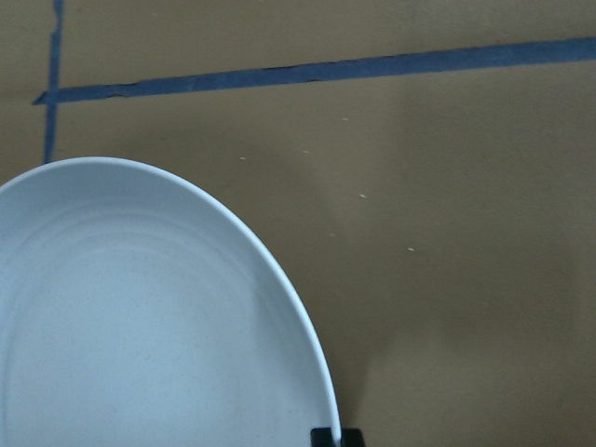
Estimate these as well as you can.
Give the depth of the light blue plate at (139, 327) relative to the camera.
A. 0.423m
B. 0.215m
B
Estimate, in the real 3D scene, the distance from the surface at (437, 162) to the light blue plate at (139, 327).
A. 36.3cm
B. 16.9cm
B
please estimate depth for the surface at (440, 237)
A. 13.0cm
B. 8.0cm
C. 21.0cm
C
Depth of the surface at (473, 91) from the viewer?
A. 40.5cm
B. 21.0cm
B
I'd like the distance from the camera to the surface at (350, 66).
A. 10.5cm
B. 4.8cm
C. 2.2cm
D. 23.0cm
D
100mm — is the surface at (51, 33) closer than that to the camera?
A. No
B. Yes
A
